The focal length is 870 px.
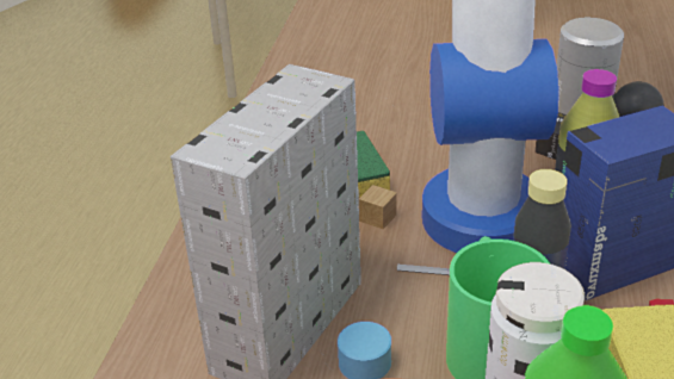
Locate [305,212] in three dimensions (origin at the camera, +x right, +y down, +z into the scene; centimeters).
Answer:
(-2.4, 1.8, 67.7)

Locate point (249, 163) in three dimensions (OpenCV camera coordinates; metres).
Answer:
(-0.059, -0.017, 0.597)

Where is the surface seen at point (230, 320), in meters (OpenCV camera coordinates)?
(-0.081, 0.100, 0.677)

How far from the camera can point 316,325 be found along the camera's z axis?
0.750 m

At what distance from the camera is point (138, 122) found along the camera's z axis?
8.305 ft

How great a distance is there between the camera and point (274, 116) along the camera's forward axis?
649mm

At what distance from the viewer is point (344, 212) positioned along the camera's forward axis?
0.741 m

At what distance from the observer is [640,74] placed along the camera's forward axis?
1.138 m

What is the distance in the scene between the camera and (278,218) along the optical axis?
0.640 meters

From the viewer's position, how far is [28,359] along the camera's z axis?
178.0cm

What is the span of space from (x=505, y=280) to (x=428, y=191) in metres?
0.291

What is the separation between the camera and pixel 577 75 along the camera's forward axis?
1004 mm

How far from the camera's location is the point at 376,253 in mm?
853

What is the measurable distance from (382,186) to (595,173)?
0.273 m
